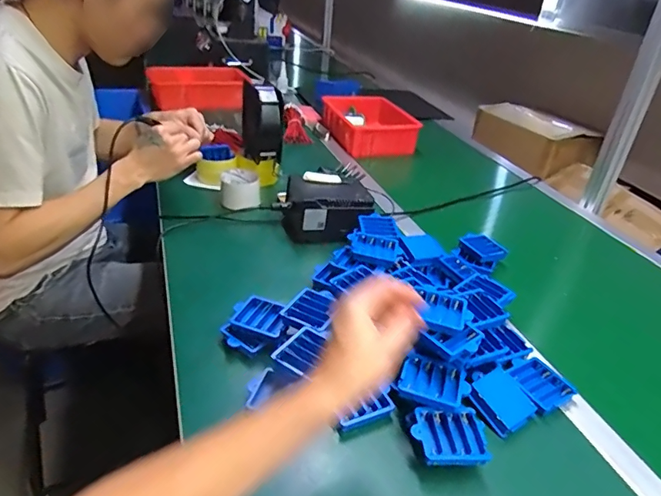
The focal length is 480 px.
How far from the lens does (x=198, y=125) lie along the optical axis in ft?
3.331

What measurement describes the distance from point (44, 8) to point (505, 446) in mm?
862

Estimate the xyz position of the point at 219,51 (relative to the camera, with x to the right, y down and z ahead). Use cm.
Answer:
(-38.6, -68.8, 168.1)

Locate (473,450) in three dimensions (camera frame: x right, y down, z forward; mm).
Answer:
(151, 213, 497)

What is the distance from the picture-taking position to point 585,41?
200.5 centimetres

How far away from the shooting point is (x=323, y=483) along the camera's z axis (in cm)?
52.3

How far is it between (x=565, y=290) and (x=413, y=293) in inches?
35.96

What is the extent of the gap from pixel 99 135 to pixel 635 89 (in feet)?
3.849

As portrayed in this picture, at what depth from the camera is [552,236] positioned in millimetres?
1251

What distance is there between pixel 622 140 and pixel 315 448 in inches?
35.15

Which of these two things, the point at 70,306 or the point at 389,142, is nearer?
the point at 70,306

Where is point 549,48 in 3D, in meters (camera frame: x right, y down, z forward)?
(0.974, -0.889, 2.098)

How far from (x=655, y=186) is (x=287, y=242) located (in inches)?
48.23

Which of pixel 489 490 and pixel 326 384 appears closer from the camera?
pixel 326 384

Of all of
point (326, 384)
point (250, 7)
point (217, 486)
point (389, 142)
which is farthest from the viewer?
point (250, 7)

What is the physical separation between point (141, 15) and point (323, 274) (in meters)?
0.541

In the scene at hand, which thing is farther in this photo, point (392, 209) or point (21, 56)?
point (392, 209)

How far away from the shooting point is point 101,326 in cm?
91.0

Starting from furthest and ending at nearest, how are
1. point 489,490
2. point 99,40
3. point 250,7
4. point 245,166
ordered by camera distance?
point 250,7 > point 245,166 > point 99,40 > point 489,490

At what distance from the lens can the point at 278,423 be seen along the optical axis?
14.68 inches

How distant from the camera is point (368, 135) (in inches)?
47.79

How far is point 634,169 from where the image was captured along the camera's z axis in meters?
1.460

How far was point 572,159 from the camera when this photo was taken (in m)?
1.761
